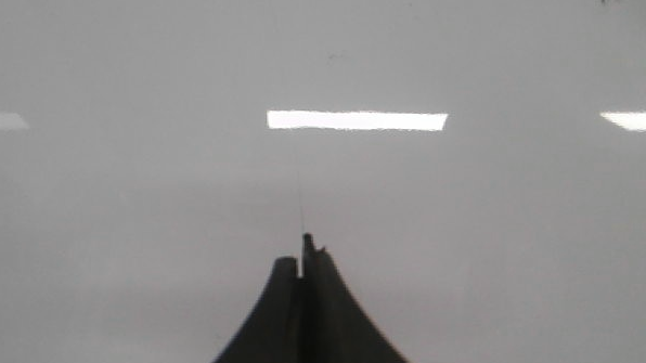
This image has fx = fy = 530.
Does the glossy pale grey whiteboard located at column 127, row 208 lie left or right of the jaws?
I'd say left.
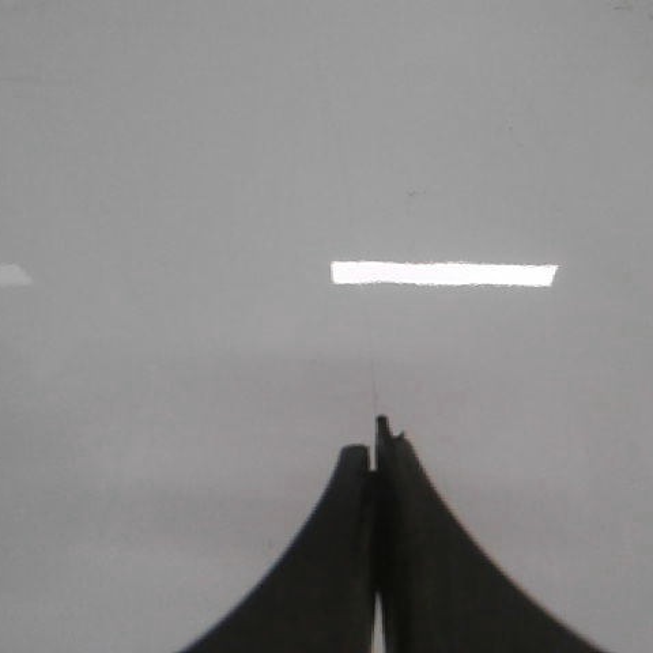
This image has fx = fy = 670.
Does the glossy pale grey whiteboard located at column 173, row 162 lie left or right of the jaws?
I'd say left.
